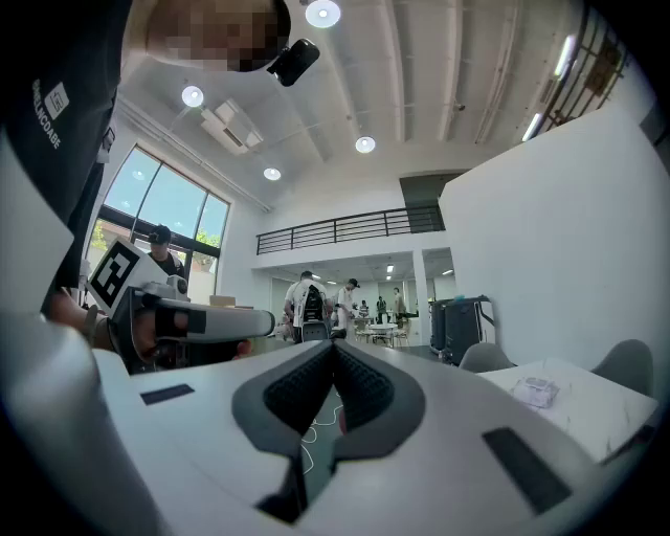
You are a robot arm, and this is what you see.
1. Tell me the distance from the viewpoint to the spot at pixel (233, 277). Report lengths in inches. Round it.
about 169 inches
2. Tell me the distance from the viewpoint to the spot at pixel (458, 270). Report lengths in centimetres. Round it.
about 311 centimetres
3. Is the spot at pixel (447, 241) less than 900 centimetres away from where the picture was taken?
yes
